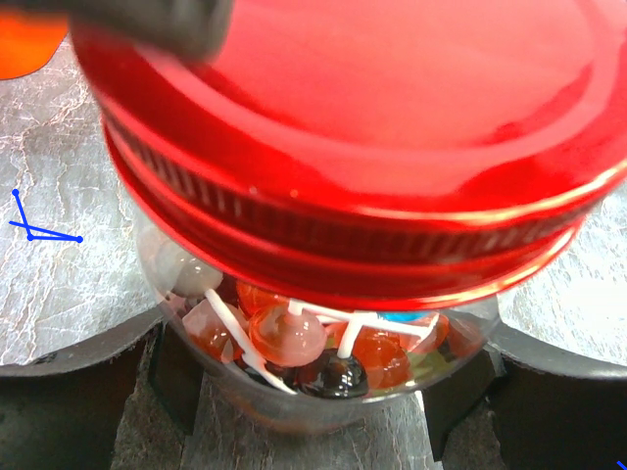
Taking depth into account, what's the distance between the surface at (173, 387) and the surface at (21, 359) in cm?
Somewhere around 8.3 cm.
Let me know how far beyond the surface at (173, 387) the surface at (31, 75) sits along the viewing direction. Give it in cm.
Around 11.4 cm deeper.
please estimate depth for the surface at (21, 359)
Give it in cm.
Estimated at 13.7 cm.
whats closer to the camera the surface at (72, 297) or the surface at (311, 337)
the surface at (311, 337)
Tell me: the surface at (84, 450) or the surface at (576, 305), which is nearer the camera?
I'd say the surface at (84, 450).
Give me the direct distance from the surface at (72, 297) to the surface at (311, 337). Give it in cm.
approx 12.0 cm
